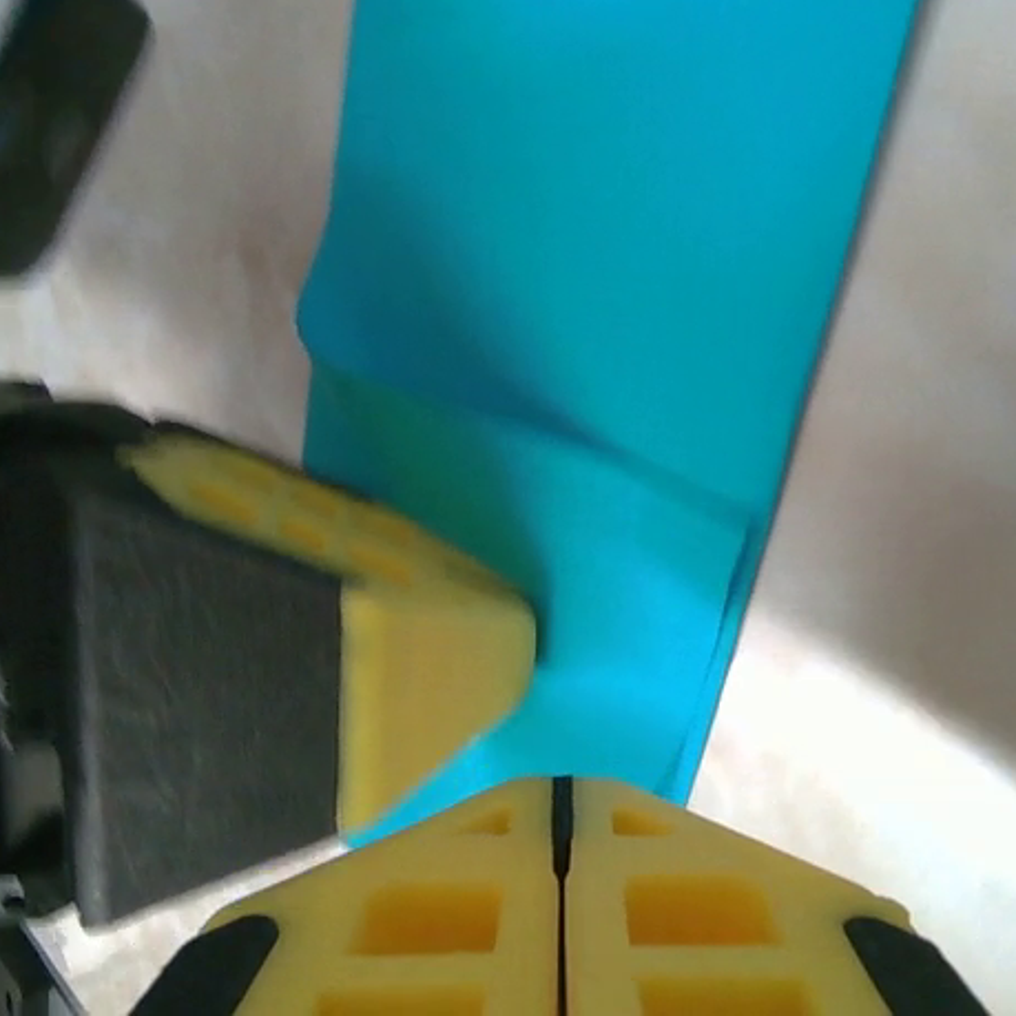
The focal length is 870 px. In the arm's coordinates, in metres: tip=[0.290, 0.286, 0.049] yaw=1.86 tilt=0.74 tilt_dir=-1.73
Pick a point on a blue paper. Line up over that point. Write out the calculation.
Blue paper: at (607, 153)
Going straight down, the gripper lands at: (738, 712)
Gap right in the picture ~ -0.022 m
Gap up in the picture ~ 0.078 m
Picture right, in the arm's axes = (cos(yaw), sin(yaw)) = (cos(1.86), sin(1.86)) = (-0.285, 0.958)
Picture up, in the arm's axes = (-sin(yaw), cos(yaw)) = (-0.958, -0.285)
Move = gap right * picture right + gap up * picture up = -0.022 * (-0.285, 0.958) + 0.078 * (-0.958, -0.285) = (-0.068, -0.043) m
Target = tip + move = (0.290, 0.286) + (-0.068, -0.043) = (0.222, 0.243) m
Distance to move = sqrt((-0.068)**2 + (-0.043)**2) = 0.080 m
Already lined up (within 0.02 m)? 0.080 >= 0.02, so no
